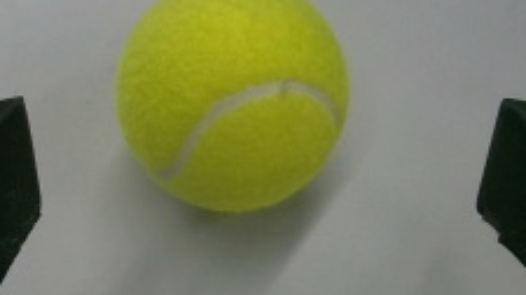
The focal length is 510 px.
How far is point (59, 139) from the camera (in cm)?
17.3
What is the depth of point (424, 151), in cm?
18.7
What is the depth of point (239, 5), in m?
0.12
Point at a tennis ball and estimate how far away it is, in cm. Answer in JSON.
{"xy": [232, 78], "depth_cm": 11.7}
